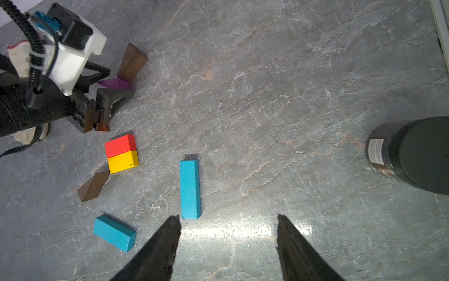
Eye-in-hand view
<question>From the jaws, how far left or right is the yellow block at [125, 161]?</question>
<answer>left 0.190 meters</answer>
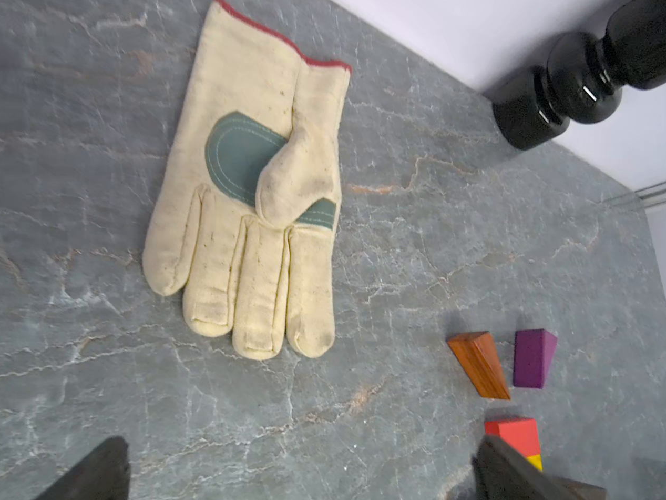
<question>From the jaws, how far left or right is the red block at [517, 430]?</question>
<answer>right 0.210 meters</answer>
